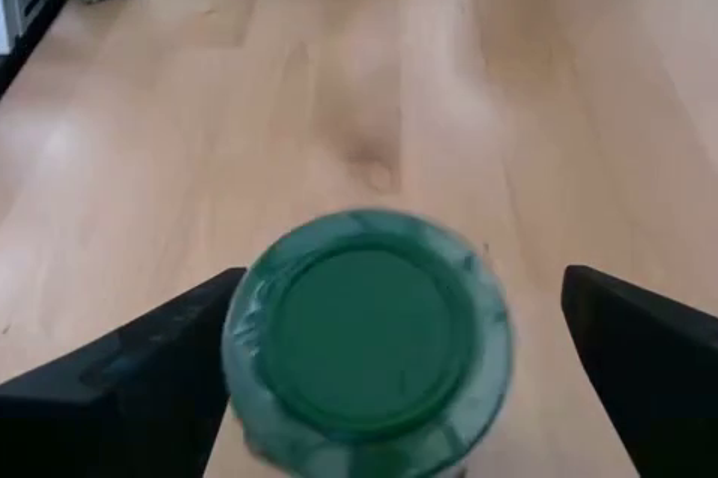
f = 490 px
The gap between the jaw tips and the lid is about 37 millimetres.
